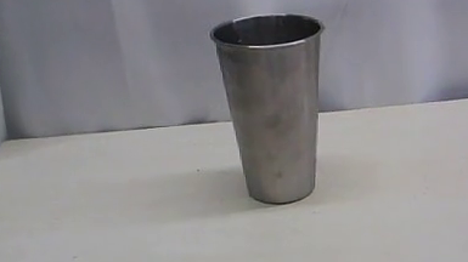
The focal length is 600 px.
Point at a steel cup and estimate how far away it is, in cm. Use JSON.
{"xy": [271, 108], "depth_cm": 46.1}
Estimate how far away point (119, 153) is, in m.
0.618
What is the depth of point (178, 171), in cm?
57.7
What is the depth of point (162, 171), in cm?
57.9
